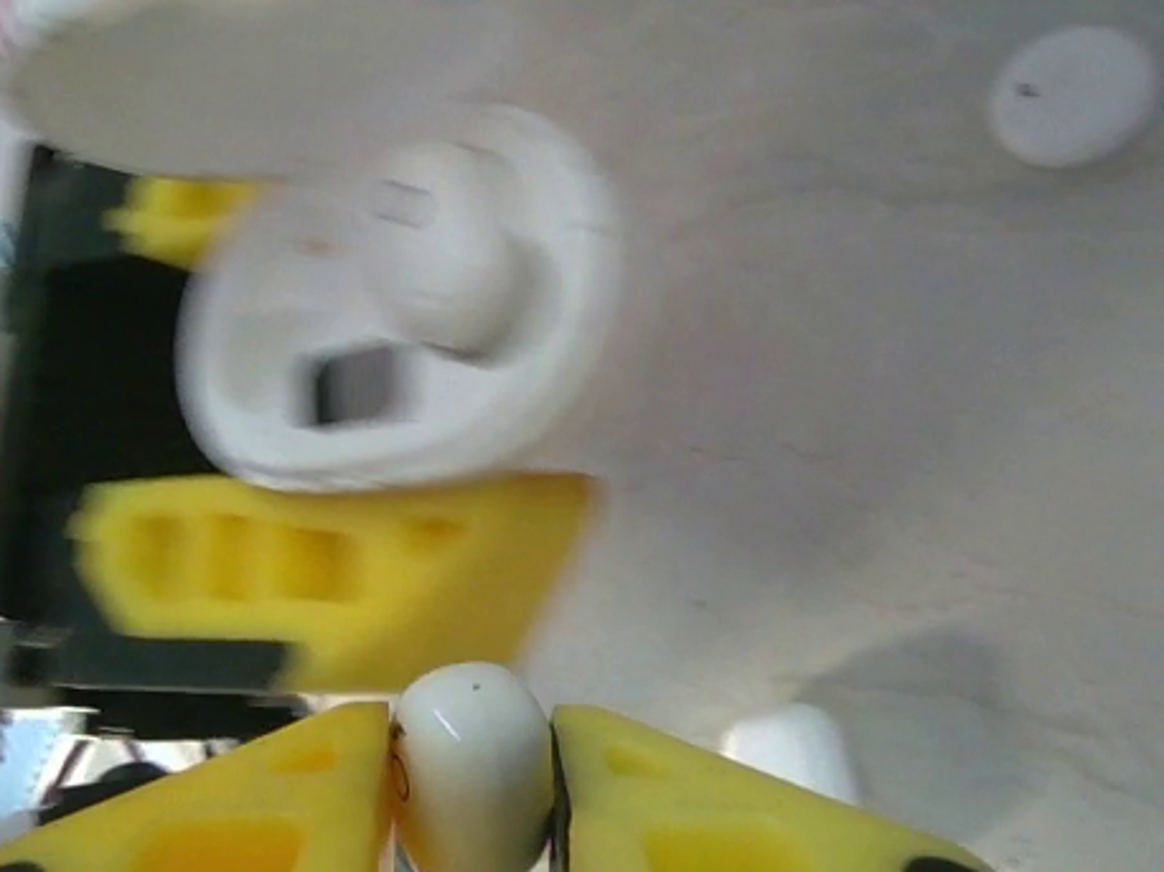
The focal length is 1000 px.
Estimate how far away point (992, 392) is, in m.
0.343
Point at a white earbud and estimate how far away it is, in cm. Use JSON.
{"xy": [473, 766], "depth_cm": 8.0}
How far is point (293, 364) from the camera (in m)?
0.118
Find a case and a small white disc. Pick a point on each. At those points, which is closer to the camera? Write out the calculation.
Case: pixel (395, 316), depth: about 10.3 cm
Small white disc: pixel (1076, 95), depth: about 33.0 cm
Compare the depths: 10.3 < 33.0
Closer: case
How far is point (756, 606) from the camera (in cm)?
38.4
